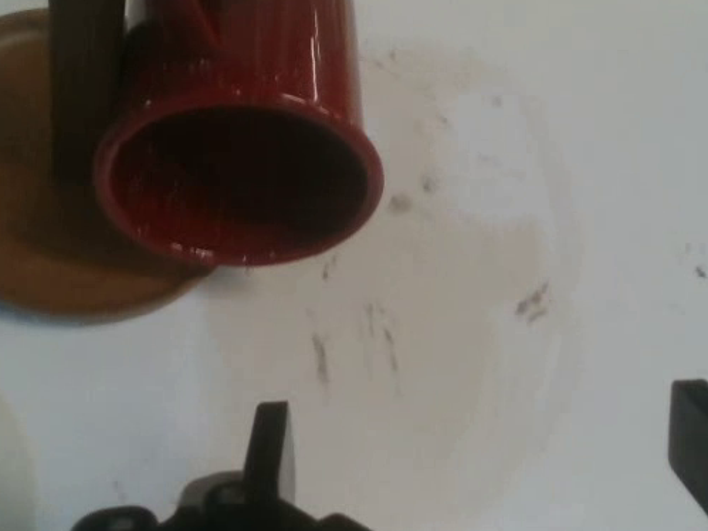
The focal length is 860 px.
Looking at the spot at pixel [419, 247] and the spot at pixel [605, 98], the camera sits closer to the spot at pixel [419, 247].
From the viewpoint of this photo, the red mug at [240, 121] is 350 millimetres away.
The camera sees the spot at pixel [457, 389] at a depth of 378 millimetres.
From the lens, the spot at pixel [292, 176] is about 337 millimetres away.
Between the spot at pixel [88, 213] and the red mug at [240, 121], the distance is 73 millimetres.
